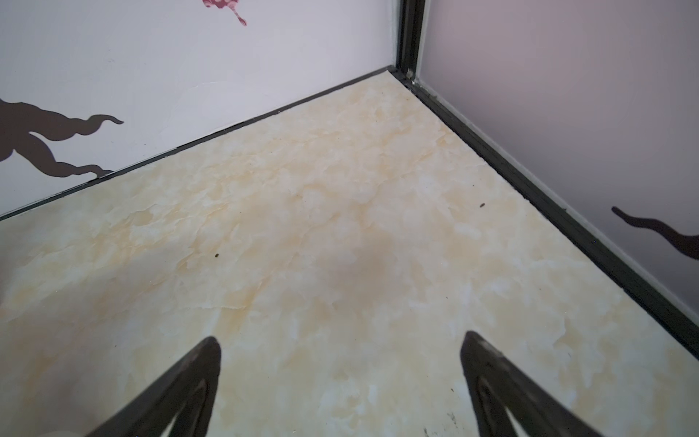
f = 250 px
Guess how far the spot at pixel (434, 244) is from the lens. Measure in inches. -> The depth is 10.0 in.
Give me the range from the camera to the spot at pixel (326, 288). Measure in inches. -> Roughly 9.6 in.
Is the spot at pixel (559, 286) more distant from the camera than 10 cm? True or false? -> True.
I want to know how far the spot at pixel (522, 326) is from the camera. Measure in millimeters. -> Looks like 206 mm.
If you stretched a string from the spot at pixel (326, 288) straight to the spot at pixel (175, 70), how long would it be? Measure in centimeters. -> I get 37.2 cm.
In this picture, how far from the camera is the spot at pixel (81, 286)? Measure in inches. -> It's about 11.0 in away.
